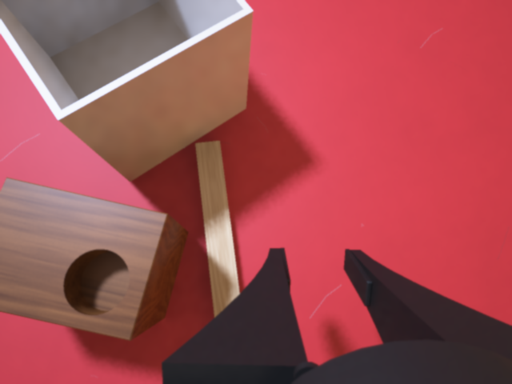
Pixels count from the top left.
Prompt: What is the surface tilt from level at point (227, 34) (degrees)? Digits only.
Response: 90

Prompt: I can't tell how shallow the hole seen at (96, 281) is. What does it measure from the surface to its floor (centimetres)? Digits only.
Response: 1.6

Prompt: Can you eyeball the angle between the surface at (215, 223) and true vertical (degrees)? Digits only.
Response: 90

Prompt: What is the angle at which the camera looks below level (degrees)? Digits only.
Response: 75

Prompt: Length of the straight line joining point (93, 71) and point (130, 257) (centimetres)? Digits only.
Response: 16.6

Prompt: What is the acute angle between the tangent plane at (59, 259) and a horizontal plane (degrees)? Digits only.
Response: 0

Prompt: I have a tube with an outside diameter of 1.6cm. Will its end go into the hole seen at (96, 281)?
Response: Yes

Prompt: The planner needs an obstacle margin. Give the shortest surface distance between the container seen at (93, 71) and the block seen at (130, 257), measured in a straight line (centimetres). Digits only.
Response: 2.5

